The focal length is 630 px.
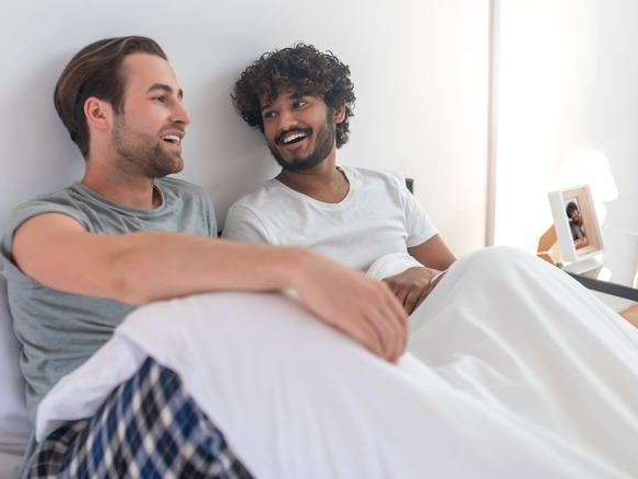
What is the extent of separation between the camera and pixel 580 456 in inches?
30.3

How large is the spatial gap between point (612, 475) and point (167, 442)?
547 millimetres

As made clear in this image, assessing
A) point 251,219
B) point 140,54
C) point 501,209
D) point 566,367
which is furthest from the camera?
point 501,209

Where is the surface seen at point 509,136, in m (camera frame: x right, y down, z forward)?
(0.71, -0.38, 2.33)

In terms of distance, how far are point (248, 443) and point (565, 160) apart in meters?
2.11

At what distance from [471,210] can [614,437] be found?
152 cm

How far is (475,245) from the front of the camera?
2.40 metres

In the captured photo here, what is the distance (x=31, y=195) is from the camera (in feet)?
4.29

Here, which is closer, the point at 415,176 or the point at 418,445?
the point at 418,445

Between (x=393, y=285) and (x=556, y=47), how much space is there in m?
1.44

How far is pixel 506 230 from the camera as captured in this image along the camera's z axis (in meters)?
2.41

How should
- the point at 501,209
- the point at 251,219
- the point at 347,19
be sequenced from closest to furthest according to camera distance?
the point at 251,219 → the point at 347,19 → the point at 501,209

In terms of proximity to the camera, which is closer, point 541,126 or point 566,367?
point 566,367

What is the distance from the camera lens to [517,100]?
2305 millimetres

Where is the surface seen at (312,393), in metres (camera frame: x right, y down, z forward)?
(-0.01, 0.18, 0.73)

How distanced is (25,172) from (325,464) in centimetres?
92

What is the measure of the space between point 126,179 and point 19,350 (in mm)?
394

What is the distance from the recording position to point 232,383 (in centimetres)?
75

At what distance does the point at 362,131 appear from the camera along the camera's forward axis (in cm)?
196

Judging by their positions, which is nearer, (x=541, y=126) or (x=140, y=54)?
(x=140, y=54)

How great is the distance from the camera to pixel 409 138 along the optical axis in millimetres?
2079

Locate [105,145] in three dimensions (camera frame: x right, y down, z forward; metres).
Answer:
(-0.44, -0.19, 1.29)

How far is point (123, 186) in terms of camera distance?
1318mm
